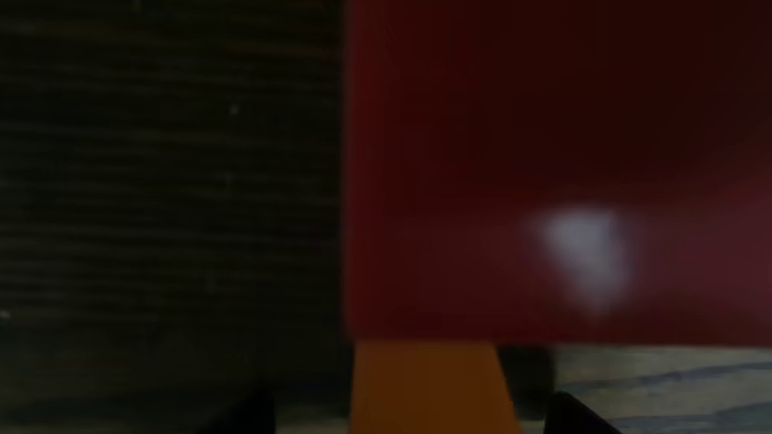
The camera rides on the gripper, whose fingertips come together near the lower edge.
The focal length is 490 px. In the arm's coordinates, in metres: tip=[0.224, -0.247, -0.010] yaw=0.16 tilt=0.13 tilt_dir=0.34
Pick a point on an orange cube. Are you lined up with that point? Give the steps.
Orange cube: pixel (433, 428)
Going straight down, the gripper lands at: (407, 411)
Gap right in the image: about 0.003 m
Gap up in the image: about 0.020 m (measured parallel to the ground, though from here the point appears below the landing spot)
Image right, in the arm's axes = (cos(yaw), sin(yaw)) = (cos(0.16), sin(0.16)) = (0.987, 0.159)
Image up, in the arm's axes = (-sin(yaw), cos(yaw)) = (-0.159, 0.987)
Move = gap right * image right + gap up * image up = 0.003 * (0.987, 0.159) + 0.020 * (-0.159, 0.987) = (0.000, 0.020) m
New position = tip + move = (0.224, -0.247) + (0.000, 0.020) = (0.224, -0.227) m
Length of the move = sqrt(0.000^2 + 0.020^2) = 0.02000 m
Lined up (within 0.02 m)? 0.02000 >= 0.02, so no
